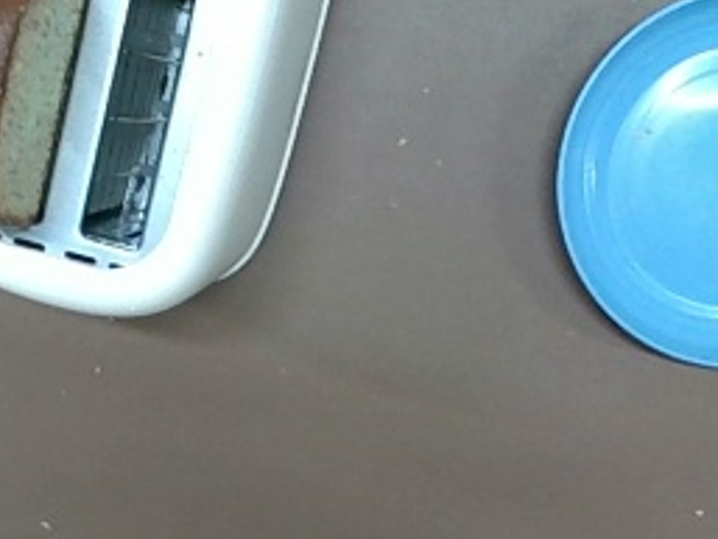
depth of point [224, 459]
Give it in centimetres. -> around 62 cm
depth of point [71, 339]
Give it in centimetres. -> around 61 cm
depth of point [618, 166]
Give it in centimetres. -> around 58 cm
depth of point [705, 478]
Give it in centimetres. -> around 61 cm
